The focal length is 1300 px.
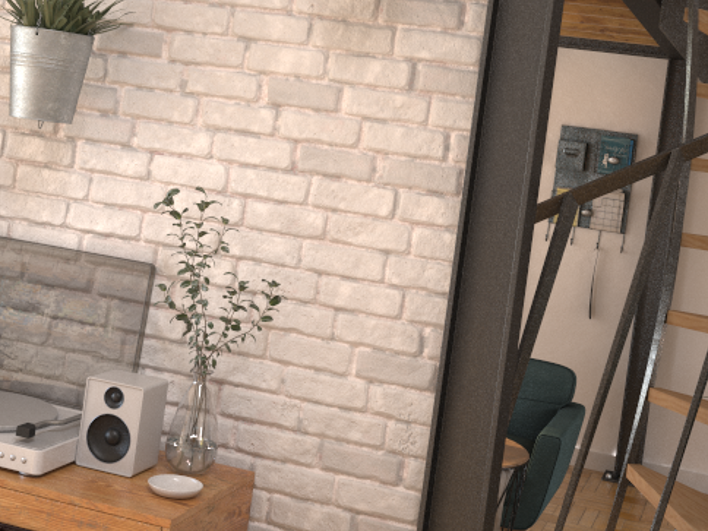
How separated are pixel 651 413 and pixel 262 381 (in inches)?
190

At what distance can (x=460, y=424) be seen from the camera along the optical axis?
9.20 feet

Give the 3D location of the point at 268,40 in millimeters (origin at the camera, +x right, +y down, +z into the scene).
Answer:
(-196, -512, 2924)

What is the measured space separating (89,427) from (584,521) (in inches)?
162

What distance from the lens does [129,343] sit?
3047 mm

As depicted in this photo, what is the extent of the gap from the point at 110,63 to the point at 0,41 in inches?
12.1

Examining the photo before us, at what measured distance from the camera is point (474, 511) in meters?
2.81

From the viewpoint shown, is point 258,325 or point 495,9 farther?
point 258,325

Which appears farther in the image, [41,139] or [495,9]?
[41,139]

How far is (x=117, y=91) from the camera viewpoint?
3047 millimetres

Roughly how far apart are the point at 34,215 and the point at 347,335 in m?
0.83

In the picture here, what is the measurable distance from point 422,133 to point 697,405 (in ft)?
2.76

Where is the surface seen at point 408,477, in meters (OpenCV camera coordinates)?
(0.12, 0.45, 2.89)

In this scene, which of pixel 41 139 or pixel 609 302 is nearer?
pixel 41 139

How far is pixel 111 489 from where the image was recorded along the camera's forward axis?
106 inches

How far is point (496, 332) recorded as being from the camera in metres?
2.77

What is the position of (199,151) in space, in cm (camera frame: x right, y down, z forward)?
(-36, -26, 299)

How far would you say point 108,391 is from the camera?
2.80m

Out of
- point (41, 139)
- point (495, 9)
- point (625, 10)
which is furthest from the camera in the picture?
point (625, 10)

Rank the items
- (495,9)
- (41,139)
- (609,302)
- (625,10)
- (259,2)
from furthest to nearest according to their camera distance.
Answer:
(609,302) → (625,10) → (41,139) → (259,2) → (495,9)

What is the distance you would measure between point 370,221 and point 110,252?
645 millimetres

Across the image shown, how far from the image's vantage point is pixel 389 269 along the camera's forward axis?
2870mm

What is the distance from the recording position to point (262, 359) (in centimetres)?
298
